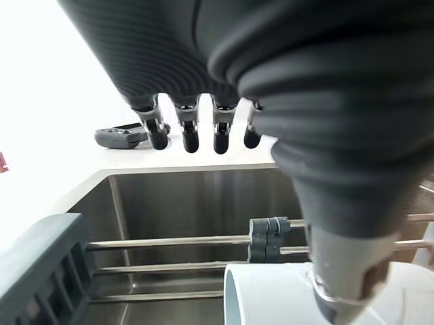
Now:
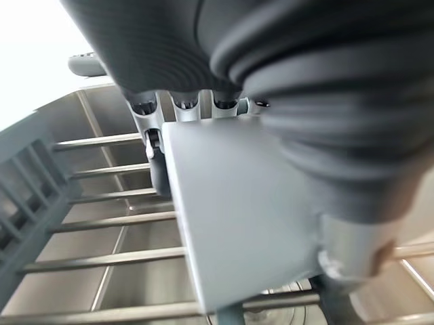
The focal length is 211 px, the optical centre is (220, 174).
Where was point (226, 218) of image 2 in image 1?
out of view
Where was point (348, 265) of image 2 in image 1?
on the gripper
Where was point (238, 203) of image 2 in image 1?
out of view
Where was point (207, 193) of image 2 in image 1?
out of view
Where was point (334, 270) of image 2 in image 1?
on the gripper
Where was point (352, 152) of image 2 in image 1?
on the gripper
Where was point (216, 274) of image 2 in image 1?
out of view
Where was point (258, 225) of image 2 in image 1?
out of view
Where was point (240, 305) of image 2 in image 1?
out of view
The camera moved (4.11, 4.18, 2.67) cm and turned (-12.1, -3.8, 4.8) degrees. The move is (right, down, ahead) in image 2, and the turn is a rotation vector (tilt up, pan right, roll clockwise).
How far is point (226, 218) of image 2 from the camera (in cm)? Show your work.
Match in image 1: out of view, so can't triangulate
Depth by eye ~ 7.8 cm
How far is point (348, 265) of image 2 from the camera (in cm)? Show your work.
Match in image 1: it moves with the camera, so can't triangulate
Depth by eye ~ 7.7 cm
